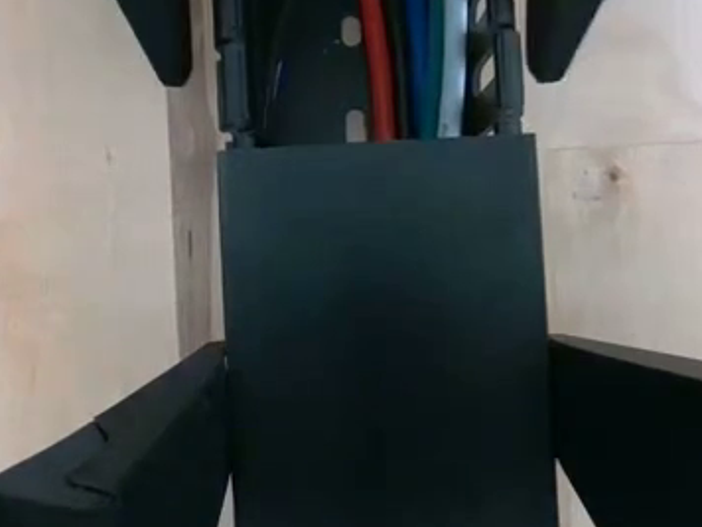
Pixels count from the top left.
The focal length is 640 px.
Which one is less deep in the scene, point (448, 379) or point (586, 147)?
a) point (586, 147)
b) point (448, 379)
b)

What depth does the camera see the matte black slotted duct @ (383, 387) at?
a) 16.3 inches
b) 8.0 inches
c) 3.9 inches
c)

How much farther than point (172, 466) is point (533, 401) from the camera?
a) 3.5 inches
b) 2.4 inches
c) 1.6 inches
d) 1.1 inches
d)

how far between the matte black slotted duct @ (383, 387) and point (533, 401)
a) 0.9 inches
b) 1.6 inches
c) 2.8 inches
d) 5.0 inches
a)

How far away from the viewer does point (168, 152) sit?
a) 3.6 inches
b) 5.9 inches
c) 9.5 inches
b)

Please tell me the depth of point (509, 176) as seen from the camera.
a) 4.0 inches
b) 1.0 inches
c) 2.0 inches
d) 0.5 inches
a)

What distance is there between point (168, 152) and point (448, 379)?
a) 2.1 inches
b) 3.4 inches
b)

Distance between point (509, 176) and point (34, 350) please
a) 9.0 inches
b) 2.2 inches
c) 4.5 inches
c)

